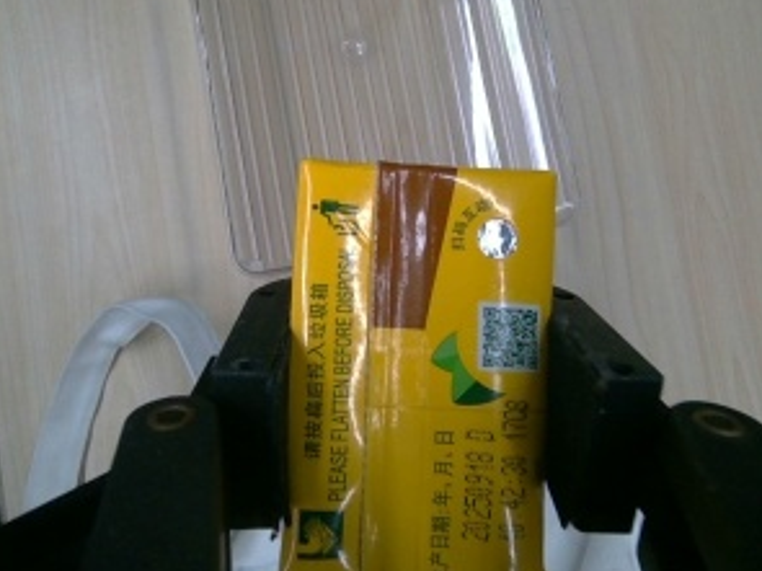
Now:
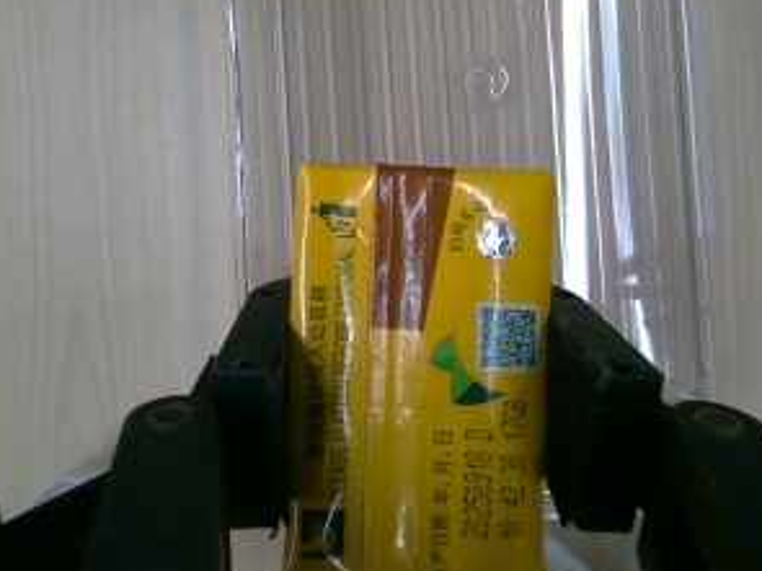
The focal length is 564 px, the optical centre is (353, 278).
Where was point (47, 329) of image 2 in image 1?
[79, 232]
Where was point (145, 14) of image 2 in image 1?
[127, 20]
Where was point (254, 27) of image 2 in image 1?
[201, 23]
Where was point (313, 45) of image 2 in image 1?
[241, 32]
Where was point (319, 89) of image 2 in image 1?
[248, 59]
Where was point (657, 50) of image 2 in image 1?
[459, 20]
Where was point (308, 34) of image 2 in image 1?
[237, 26]
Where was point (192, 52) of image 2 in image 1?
[161, 42]
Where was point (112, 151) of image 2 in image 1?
[113, 110]
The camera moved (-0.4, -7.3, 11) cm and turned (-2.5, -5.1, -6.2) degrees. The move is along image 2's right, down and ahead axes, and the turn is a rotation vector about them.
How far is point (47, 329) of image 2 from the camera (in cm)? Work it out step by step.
In image 1: (79, 232)
Lens distortion: small
Corrected for the turn = (79, 232) rotated by (2.5, 5.1, 6.2) degrees = (145, 184)
Shift in y = 184 - 329 = -145 px
Pixels from centre = 184 - 278 = -94 px
Depth = (focal length * move down - pixels from centre * move ahead) / shift = (564 * (-7.3) - (-94) * 11) / (-145) = (-4117.2 - (-1034)) / (-145) = -3083.2 / (-145) = 21.3 cm
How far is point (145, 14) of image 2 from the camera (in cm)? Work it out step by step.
In image 1: (127, 20)
Lens distortion: small
Corrected for the turn = (127, 20) rotated by (2.5, 5.1, 6.2) degrees = (209, -23)
Shift in x = 209 - 145 = 64 px
Pixels from centre = 209 - 353 = -144 px
Depth = (focal length * move right - pixels from centre * move ahead) / shift = (564 * (-0.4) - (-144) * 11) / 64 = (-225.6 - (-1584)) / 64 = 1358.4 / 64 = 21.2 cm
